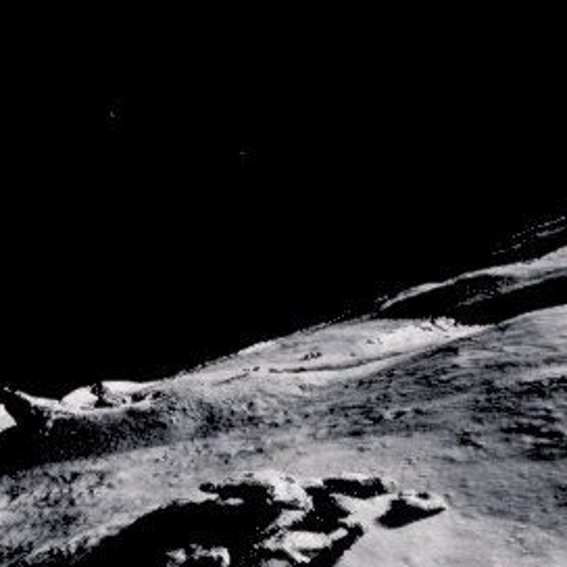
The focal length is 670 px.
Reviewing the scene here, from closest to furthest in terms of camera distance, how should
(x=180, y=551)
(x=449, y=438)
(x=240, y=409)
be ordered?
(x=180, y=551), (x=449, y=438), (x=240, y=409)

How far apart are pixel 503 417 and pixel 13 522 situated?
884 inches

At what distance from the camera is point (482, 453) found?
16544 millimetres

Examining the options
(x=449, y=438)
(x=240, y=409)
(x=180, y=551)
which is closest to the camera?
(x=180, y=551)

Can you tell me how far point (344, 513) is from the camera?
1361cm

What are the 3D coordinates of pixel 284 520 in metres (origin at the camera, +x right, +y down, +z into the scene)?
(0.03, 5.41, 14.42)

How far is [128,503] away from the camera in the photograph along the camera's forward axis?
80.3 ft

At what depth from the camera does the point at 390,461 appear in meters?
18.2

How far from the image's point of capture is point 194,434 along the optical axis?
38.1 m

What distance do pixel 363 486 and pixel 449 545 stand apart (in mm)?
3773

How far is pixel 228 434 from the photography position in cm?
3508

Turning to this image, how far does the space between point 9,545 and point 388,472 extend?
15660 mm

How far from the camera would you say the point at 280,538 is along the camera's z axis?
35.4 feet

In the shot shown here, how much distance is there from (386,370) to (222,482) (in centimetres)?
2375

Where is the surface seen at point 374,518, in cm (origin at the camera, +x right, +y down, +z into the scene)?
(196, 513, 1378)

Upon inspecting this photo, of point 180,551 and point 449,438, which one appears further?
point 449,438

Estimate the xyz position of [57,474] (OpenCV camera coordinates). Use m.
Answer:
(-12.93, 11.18, 37.18)

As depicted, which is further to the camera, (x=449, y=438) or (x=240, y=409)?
(x=240, y=409)

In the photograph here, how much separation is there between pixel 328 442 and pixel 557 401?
8.10 m

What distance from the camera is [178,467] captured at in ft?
96.9

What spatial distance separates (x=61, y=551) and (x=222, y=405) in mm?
26287

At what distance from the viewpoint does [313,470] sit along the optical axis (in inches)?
779
